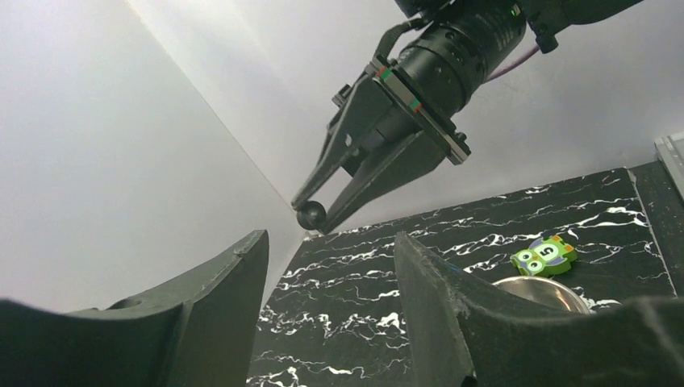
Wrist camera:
How far is the point at (x=560, y=276) from the point at (x=440, y=176)?
[A] 163 millimeters [B] 533 millimeters [C] 295 millimeters
C
Find the distance between the point at (x=466, y=364) and the camera.
[A] 242 millimeters [B] 129 millimeters [C] 36 millimeters [D] 68 millimeters
D
Can you tell how far the point at (x=135, y=126) is from the camera?
[A] 669 millimeters [B] 447 millimeters
A
How far does the point at (x=560, y=276) lie from the point of view of this shot?
[A] 786 millimeters [B] 259 millimeters [C] 1369 millimeters [D] 451 millimeters
D
Looking at this photo, is the point at (x=440, y=176) or the point at (x=601, y=244) farther from where the picture was taken?
[A] the point at (x=440, y=176) [B] the point at (x=601, y=244)
A
